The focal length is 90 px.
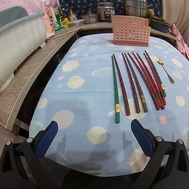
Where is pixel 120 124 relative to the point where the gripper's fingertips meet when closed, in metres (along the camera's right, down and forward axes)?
(0.049, 0.021, 0.026)

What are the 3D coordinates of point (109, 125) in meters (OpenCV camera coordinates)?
(0.029, 0.057, 0.158)

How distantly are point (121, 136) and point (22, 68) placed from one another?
0.365 metres

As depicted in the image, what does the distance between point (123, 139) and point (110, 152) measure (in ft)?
0.104

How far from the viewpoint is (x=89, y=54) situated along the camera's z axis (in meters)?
0.327

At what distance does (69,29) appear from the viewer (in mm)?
509

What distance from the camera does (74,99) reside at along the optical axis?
0.205 m

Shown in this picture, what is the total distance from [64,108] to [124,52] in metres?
0.290

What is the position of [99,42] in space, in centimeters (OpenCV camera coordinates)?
(2.4, -26.8, 40.5)

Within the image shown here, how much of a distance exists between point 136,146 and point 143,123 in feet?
0.153

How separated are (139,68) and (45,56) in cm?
30.8

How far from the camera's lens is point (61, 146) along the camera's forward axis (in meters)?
0.140

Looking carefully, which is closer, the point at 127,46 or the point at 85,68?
the point at 85,68

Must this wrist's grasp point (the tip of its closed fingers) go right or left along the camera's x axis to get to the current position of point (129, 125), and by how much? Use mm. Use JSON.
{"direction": "right", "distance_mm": 68}

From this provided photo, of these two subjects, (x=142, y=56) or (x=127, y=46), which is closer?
(x=142, y=56)

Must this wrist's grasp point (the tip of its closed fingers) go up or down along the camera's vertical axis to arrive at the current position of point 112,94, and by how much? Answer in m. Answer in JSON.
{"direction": "up", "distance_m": 0.035}

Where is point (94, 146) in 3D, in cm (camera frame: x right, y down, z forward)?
(0.1, 9.0, 13.7)

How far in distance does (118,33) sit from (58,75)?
0.310 metres

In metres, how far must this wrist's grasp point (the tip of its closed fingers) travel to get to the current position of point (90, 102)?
0.067

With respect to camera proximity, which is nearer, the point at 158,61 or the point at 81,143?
the point at 81,143

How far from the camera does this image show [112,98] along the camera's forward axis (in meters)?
0.194

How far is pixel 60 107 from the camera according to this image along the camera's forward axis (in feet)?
0.646

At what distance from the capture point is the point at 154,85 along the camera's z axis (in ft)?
0.635

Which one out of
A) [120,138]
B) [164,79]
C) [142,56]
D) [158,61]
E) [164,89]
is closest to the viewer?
[120,138]

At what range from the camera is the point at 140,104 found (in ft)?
0.569

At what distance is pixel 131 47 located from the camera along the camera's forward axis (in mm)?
336

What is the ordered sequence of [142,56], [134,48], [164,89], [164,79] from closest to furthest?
[164,89]
[164,79]
[142,56]
[134,48]
